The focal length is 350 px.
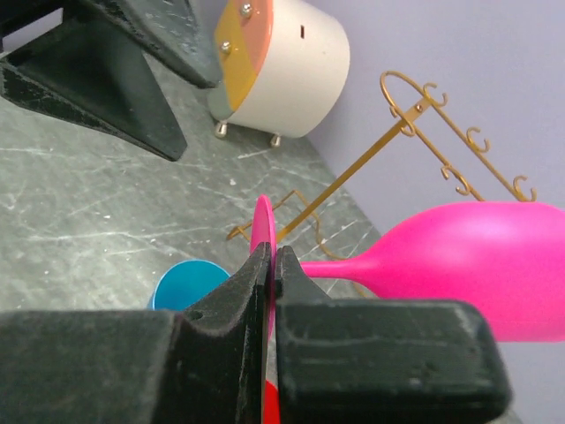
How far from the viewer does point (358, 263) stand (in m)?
0.181

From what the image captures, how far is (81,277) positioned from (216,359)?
446 mm

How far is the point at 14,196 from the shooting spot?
42.4cm

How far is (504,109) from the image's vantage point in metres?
0.560

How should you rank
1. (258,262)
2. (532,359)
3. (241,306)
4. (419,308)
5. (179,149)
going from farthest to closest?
(532,359)
(179,149)
(258,262)
(241,306)
(419,308)

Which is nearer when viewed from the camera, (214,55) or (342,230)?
(214,55)

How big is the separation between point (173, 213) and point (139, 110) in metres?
0.394

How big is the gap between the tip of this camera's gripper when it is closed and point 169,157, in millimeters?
66

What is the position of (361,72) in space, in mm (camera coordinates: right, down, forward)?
(146, -276, 699)

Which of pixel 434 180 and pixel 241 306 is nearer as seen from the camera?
pixel 241 306

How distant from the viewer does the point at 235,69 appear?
22.97 inches

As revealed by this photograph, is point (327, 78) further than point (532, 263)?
Yes

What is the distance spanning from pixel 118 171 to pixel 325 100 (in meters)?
0.361

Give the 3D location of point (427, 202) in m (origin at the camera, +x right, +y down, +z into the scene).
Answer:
(0.280, -0.014, 0.701)

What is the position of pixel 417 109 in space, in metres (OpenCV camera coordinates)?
(0.136, -0.107, 0.367)

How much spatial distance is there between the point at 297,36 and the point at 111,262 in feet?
1.392

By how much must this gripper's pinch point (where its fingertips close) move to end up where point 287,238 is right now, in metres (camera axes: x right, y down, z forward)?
(0.000, 0.035, 0.479)

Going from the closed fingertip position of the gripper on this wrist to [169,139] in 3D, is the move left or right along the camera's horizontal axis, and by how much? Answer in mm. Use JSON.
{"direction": "left", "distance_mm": 52}

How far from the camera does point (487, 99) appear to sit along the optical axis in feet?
1.873

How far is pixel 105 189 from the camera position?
492mm

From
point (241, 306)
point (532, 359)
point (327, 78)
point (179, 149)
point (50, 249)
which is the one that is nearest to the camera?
point (241, 306)

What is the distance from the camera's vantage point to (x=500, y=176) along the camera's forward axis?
1.303 ft

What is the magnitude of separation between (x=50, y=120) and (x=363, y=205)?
1.996ft

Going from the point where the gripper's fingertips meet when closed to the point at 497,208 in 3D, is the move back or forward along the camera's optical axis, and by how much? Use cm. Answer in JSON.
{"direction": "forward", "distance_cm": 3.2}

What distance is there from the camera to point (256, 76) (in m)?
0.534

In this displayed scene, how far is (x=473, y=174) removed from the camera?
623mm

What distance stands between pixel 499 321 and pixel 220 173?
527 millimetres
